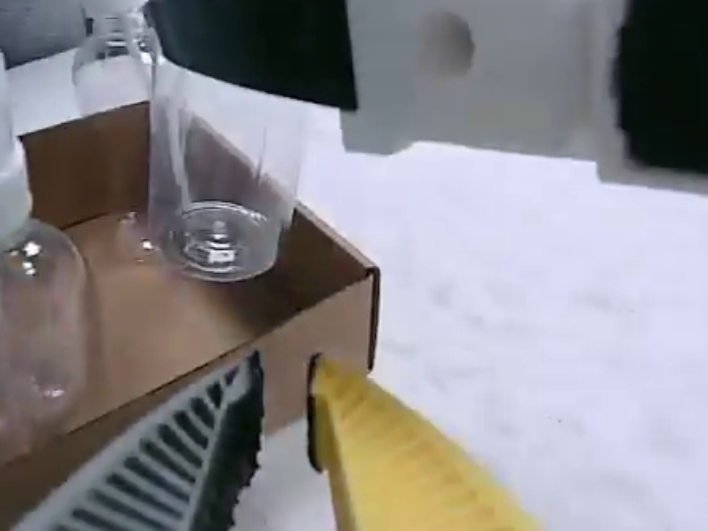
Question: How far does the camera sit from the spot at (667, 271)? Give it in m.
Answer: Estimated at 0.319 m.

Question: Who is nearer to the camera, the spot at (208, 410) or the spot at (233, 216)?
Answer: The spot at (208, 410) is closer.

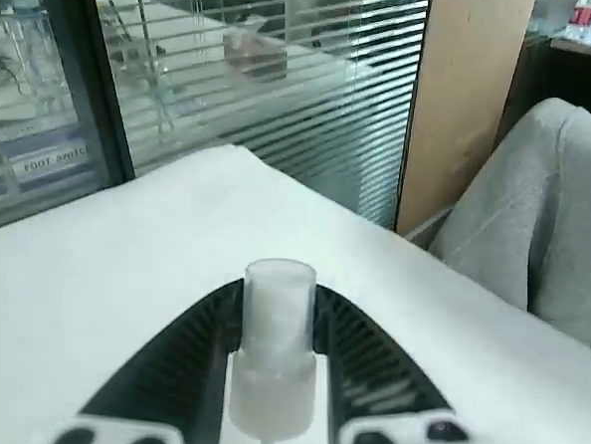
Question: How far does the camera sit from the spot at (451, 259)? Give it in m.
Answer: Estimated at 0.483 m.

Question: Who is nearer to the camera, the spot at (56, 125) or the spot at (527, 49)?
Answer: The spot at (56, 125) is closer.

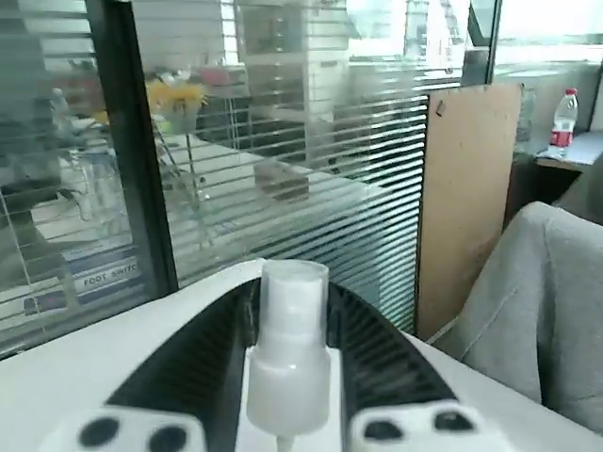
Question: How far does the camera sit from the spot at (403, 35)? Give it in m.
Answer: Estimated at 0.836 m.

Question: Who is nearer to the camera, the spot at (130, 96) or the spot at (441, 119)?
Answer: The spot at (130, 96) is closer.

